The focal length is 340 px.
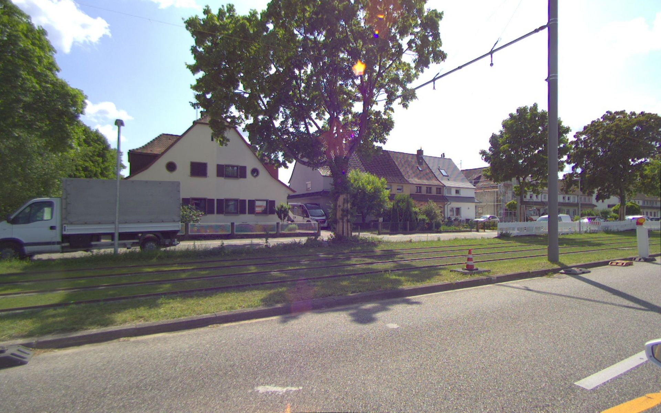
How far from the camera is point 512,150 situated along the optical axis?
25.6 metres

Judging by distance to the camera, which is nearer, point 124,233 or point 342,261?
point 342,261

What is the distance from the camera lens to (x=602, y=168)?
32923 millimetres

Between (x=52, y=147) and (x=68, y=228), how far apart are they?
295 centimetres

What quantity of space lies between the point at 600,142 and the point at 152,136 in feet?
144

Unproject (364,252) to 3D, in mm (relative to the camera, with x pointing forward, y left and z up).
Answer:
(12819, -1187, -1596)

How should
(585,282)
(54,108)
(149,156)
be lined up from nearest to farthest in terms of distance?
(585,282), (54,108), (149,156)

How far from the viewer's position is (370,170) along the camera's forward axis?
1676 inches

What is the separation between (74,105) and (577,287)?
16.1 metres

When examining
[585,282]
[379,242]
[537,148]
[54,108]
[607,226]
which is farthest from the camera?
[607,226]

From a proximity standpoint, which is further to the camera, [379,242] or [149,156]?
[149,156]

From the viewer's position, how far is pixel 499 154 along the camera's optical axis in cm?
2563

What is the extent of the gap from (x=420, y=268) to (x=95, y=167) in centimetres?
3959

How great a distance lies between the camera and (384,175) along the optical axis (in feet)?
141

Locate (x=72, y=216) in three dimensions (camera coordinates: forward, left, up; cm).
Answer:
(1182, 910, -24)

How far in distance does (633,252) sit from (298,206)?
91.2 ft

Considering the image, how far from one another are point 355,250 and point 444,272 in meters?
6.18

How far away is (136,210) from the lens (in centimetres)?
1283

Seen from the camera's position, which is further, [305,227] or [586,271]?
[305,227]

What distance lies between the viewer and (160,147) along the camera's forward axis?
2780 centimetres

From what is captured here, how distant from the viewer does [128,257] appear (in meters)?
11.1

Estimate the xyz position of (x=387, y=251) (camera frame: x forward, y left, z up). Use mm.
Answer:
(13729, -2189, -1647)

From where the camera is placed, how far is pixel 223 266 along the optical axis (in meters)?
9.79
